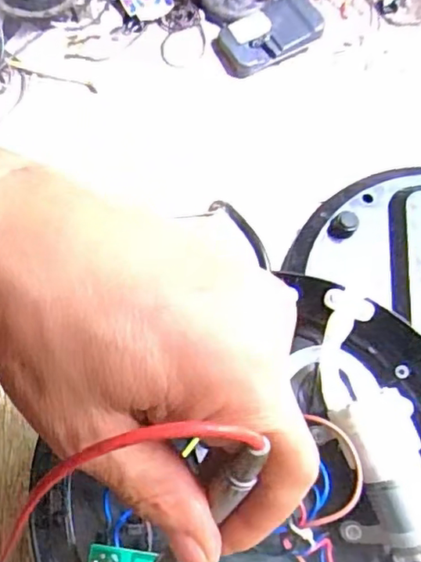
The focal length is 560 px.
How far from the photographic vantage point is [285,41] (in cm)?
105.2

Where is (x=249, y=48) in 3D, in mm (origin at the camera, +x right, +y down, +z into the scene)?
(56, -391, 1045)

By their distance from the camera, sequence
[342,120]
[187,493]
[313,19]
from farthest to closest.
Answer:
[342,120] > [313,19] > [187,493]

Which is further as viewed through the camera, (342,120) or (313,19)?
(342,120)

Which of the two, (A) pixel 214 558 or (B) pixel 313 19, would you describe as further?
(B) pixel 313 19

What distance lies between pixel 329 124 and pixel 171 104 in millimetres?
303

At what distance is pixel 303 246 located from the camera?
1.231ft

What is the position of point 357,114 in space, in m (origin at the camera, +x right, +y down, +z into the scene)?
(0.263, -0.303, 1.158)

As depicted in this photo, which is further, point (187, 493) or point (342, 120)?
point (342, 120)

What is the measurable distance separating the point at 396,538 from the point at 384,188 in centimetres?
22.5

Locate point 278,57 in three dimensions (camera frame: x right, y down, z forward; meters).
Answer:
(0.108, -0.380, 1.063)

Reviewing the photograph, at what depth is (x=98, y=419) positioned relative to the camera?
148mm

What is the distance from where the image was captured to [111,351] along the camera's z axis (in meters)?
0.139

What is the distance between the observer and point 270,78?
1.077 meters

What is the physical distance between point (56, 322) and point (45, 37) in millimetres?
976

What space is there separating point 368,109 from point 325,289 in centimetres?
94.0

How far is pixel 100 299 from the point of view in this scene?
0.140 m

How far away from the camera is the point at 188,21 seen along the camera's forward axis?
107.8cm

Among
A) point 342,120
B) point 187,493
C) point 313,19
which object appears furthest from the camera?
point 342,120

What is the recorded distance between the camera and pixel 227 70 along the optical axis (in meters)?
1.057

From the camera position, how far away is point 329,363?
29.5cm

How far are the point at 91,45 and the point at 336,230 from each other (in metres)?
0.797
